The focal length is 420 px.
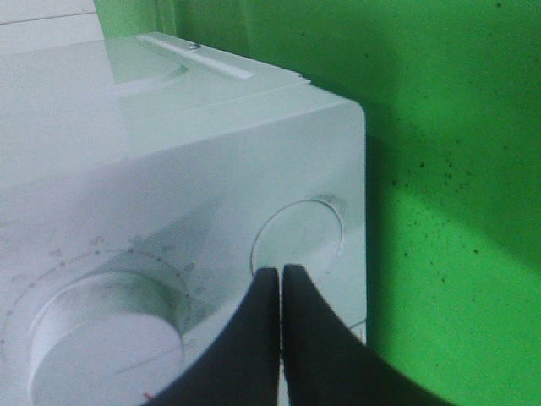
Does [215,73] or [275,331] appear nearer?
[275,331]

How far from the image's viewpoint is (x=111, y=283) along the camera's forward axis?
112 mm

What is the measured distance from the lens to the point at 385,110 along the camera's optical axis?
145 mm

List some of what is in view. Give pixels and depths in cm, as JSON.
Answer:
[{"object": "round button", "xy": [298, 240], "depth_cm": 13.5}]

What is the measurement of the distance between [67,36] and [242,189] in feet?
2.52

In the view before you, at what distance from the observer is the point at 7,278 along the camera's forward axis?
10.3cm

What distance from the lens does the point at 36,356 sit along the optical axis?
99mm

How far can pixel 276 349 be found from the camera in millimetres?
86

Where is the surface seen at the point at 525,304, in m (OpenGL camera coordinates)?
(0.067, -0.031, -0.113)

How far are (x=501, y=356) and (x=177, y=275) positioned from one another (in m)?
0.10

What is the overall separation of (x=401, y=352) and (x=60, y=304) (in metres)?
0.13

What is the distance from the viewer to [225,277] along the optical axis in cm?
12.9

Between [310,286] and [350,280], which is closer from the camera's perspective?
[310,286]

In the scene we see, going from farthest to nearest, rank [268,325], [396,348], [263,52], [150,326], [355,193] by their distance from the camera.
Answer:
[263,52] > [396,348] > [355,193] > [150,326] > [268,325]

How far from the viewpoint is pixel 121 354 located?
10.5 cm

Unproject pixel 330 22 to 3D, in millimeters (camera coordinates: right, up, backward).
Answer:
(23, 64, -164)

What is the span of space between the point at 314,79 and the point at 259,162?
0.08 m

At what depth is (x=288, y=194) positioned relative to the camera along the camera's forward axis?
12.6 cm
